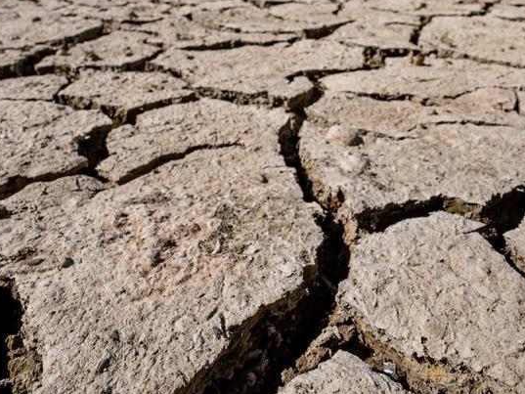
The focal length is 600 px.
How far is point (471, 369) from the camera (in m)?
0.38
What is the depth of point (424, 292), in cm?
43.0
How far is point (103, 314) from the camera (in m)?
0.41
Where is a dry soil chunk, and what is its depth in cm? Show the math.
Pixel: (151, 284)
Opposite edges: (27, 345), (311, 208)
Apparent span = √((311 − 27)² + (345 − 208)²) = 315 px
Real span ≈ 23.0 cm
Depth = focal length × real span / apparent span = 600 × 23.0 / 315 = 43.8 cm
